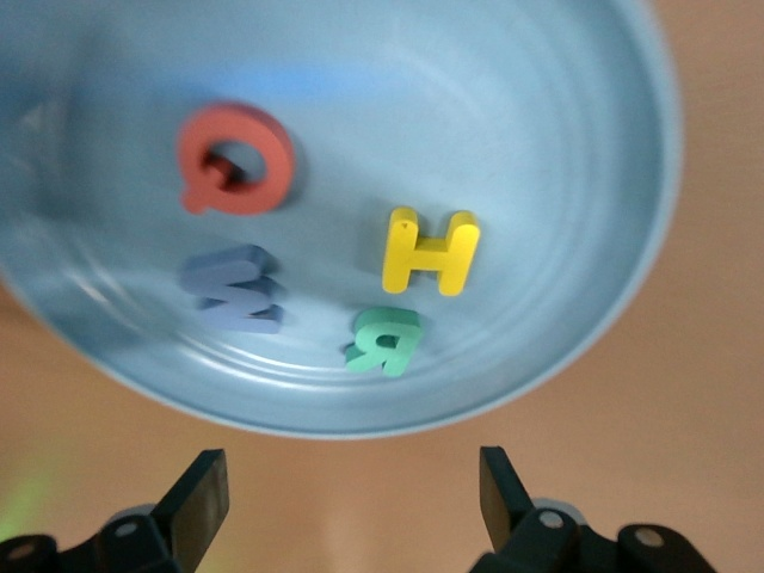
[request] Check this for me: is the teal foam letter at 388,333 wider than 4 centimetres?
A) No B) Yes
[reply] A
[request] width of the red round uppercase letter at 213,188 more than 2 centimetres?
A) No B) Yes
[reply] B
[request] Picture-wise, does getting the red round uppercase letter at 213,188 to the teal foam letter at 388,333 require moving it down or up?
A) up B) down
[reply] B
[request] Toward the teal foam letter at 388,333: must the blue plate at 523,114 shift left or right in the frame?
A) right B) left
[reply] B
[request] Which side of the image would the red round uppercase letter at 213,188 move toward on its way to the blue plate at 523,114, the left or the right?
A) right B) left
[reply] A
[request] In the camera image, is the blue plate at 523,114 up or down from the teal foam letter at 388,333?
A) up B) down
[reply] A
